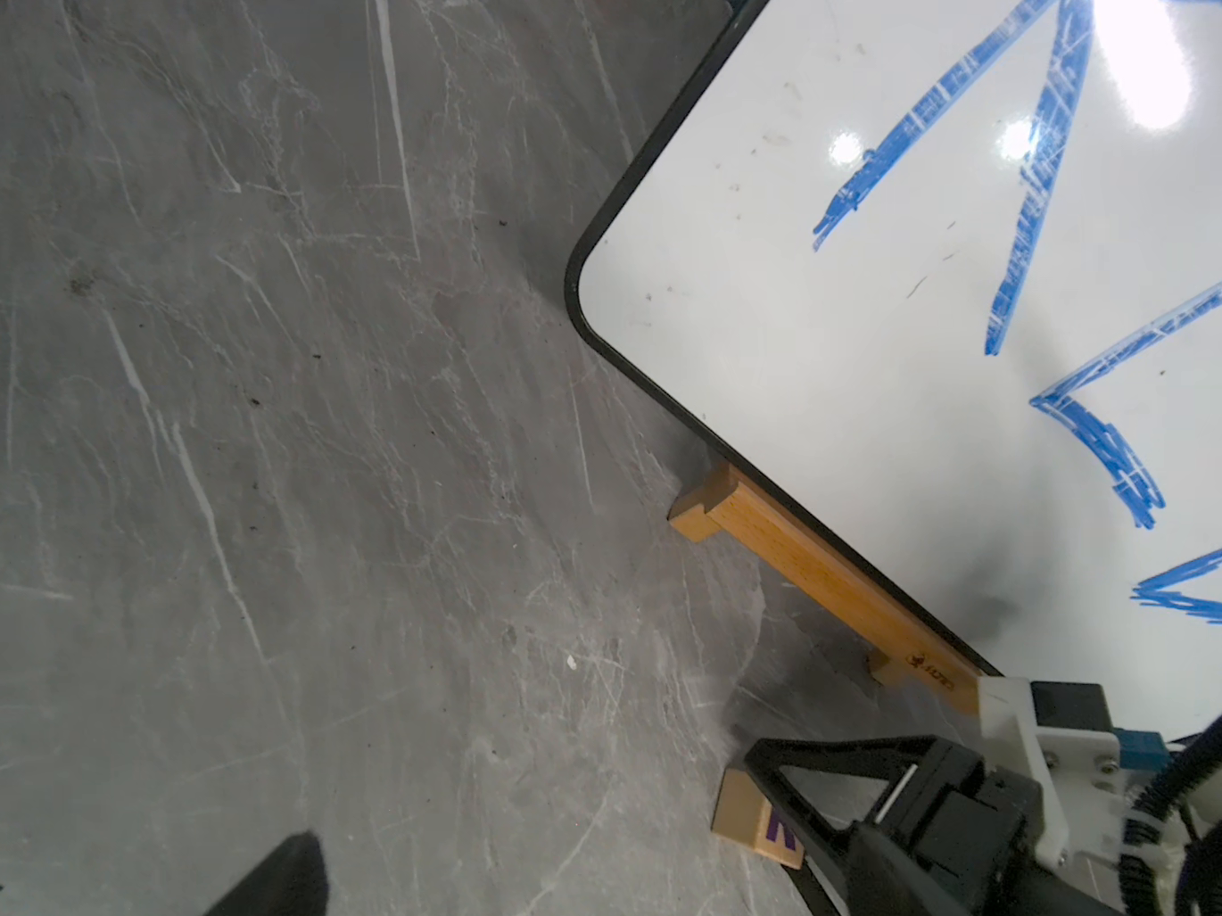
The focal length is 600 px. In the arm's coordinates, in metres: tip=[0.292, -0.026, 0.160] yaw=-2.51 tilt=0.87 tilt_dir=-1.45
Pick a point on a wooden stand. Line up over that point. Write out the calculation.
Wooden stand: at (728, 504)
Going straight down, the gripper lands at: (391, 770)
Offset right in the image ≈ 0.113 m
Offset up in the image ≈ 0.096 m
Image right, in the arm's axes = (cos(yaw), sin(yaw)) = (cos(-2.51), sin(-2.51)) = (-0.807, -0.590)
Image up, in the arm's axes = (-sin(yaw), cos(yaw)) = (0.590, -0.807)
Move = offset right × image right + offset up × image up = 0.113 × (-0.807, -0.590) + 0.096 × (0.590, -0.807) = (-0.035, -0.144) m
Target = tip + move = (0.292, -0.026) + (-0.035, -0.144) = (0.257, -0.170) m
Length of the move = √((-0.035)² + (-0.144)²) = 0.148 m
Lined up before moving (within 0.02 m)? 0.148 ≥ 0.02, so no
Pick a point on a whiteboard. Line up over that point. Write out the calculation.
Whiteboard: at (1037, 259)
Going straight down, the gripper lands at: (391, 770)
Offset right in the image ≈ 0.154 m
Offset up in the image ≈ 0.151 m
Image right, in the arm's axes = (cos(yaw), sin(yaw)) = (cos(-2.51), sin(-2.51)) = (-0.807, -0.590)
Image up, in the arm's axes = (-sin(yaw), cos(yaw)) = (0.590, -0.807)
Move = offset right × image right + offset up × image up = 0.154 × (-0.807, -0.590) + 0.151 × (0.590, -0.807) = (-0.035, -0.213) m
Target = tip + move = (0.292, -0.026) + (-0.035, -0.213) = (0.257, -0.239) m
Length of the move = √((-0.035)² + (-0.213)²) = 0.216 m
Lined up before moving (within 0.02 m)? 0.216 ≥ 0.02, so no
